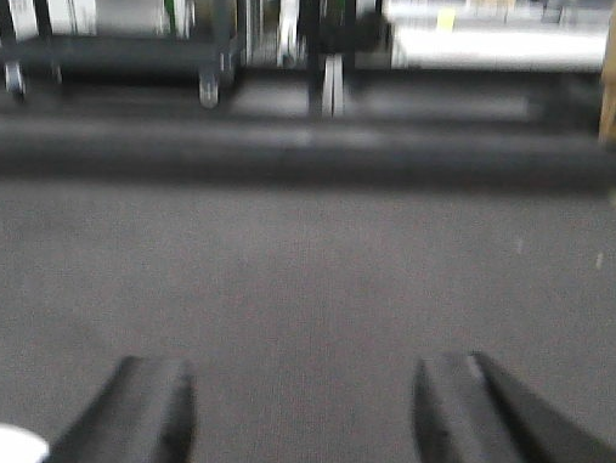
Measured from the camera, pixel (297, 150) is 96.2cm away.
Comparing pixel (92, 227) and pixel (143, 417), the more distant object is pixel (92, 227).
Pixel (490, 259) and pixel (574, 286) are 10.3cm apart.
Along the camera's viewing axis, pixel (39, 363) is 59.0cm out.
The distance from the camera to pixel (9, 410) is 53.6cm.
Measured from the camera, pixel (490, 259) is 78.7cm away.
